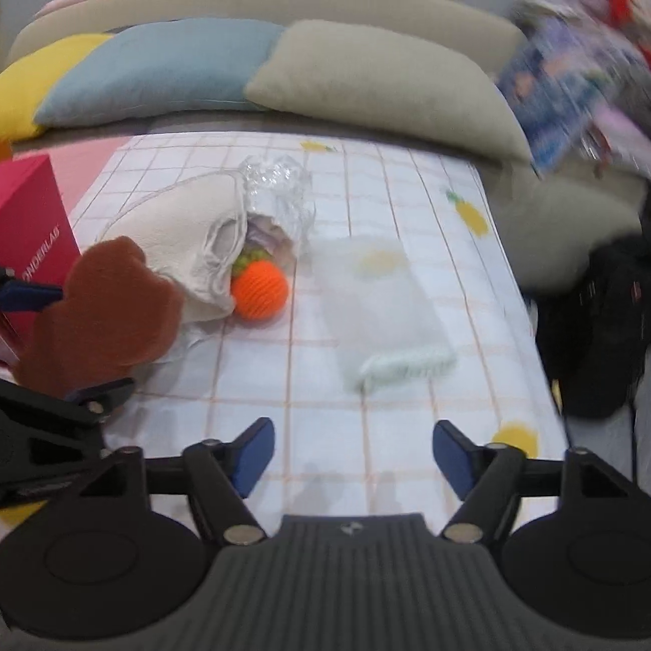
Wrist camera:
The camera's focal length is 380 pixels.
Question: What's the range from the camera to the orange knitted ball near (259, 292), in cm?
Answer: 24.3 cm

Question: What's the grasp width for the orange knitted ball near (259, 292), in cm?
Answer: 3.9 cm

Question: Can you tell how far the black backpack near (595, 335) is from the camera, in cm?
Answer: 59.5 cm

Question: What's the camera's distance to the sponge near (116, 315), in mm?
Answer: 171 mm

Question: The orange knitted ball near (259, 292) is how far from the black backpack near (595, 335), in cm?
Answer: 62.2 cm

